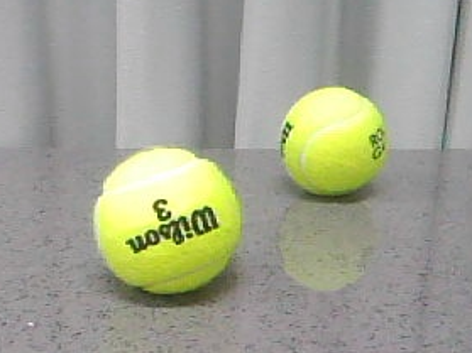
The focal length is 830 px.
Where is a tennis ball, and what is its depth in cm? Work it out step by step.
Pixel: (168, 208)
Endpoints: (93, 220), (241, 220)
Span in the image = 241 − 93 = 148 px
Real span ≈ 7.0 cm
Distance = focal length × real span / span in the image = 830 × 7.0 / 148 = 39.3 cm
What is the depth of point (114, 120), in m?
0.68
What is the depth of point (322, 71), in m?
0.66
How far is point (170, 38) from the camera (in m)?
0.64
